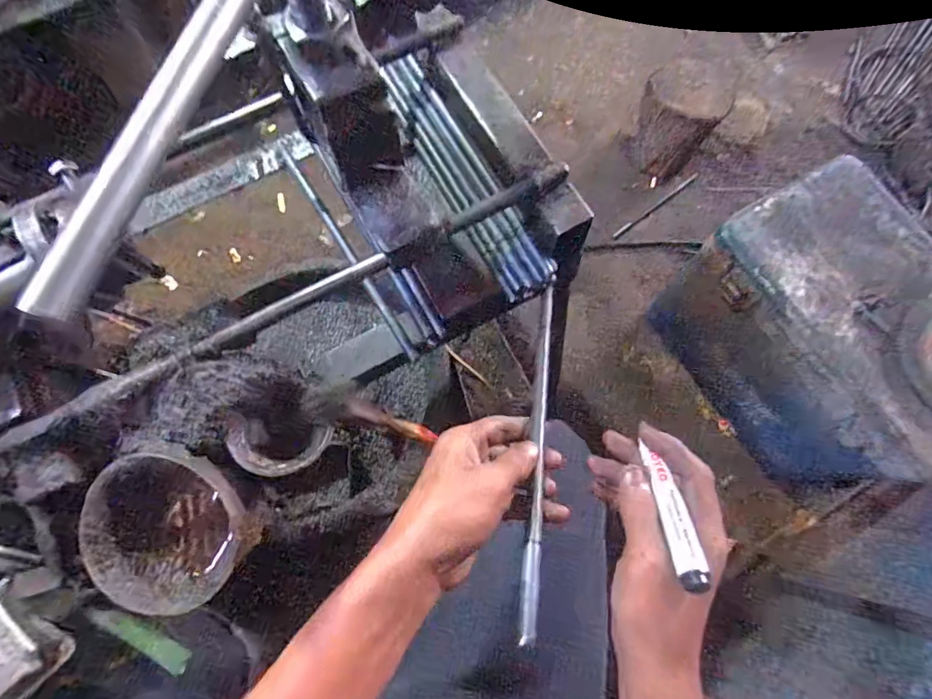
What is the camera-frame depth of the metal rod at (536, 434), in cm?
36.9
